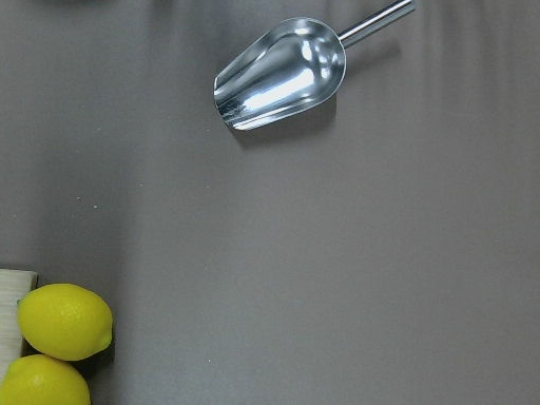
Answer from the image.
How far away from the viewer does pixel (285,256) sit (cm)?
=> around 53 centimetres
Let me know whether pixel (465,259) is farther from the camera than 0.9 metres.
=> no
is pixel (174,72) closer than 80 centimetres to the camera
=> yes
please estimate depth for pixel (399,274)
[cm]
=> around 54 centimetres
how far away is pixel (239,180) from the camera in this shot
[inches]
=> around 21 inches
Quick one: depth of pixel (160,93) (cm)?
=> around 54 centimetres
